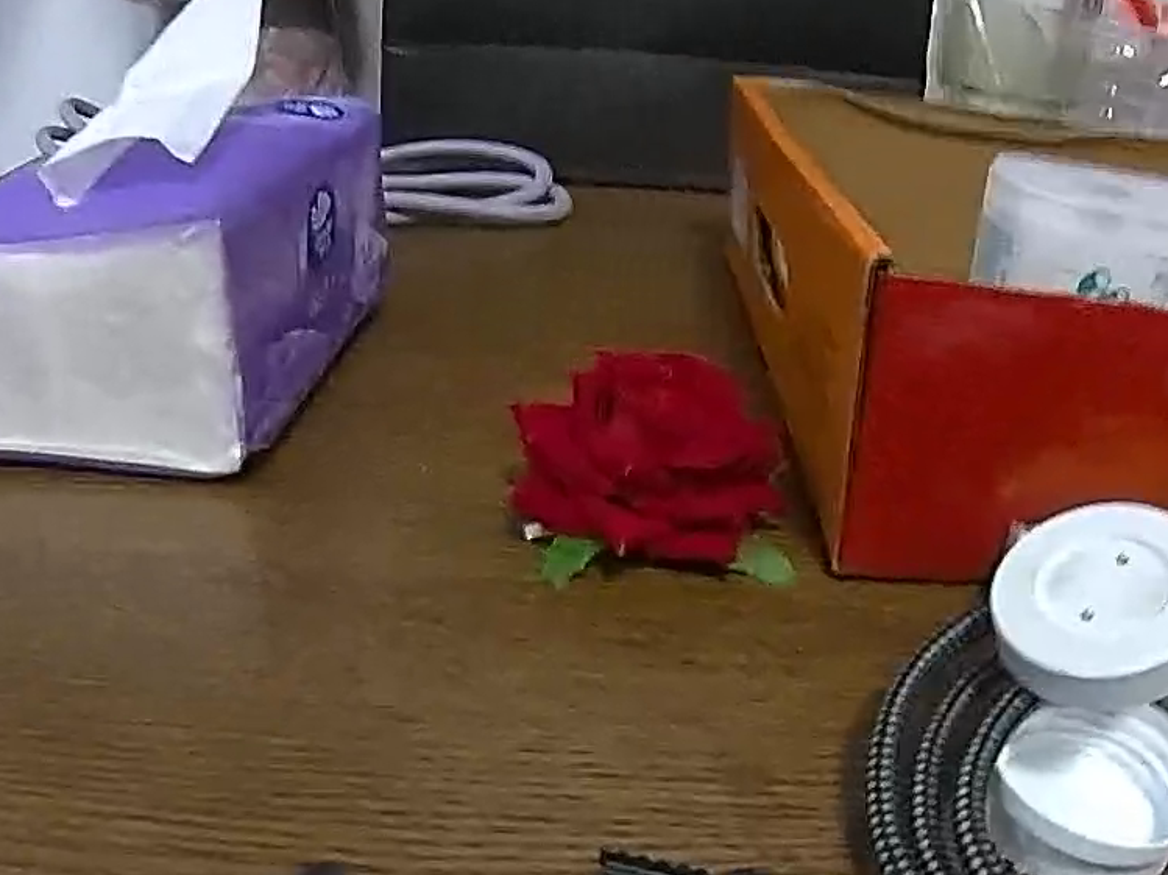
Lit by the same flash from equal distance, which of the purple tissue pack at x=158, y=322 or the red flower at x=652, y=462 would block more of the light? The purple tissue pack.
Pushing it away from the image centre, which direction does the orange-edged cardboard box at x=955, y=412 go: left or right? Right.
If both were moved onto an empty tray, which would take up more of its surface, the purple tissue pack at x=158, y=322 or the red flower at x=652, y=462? The purple tissue pack.
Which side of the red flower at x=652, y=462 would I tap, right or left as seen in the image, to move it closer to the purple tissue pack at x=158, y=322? Right.
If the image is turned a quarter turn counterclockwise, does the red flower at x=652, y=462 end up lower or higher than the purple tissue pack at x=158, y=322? Higher.
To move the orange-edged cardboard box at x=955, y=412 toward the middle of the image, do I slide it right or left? Left.
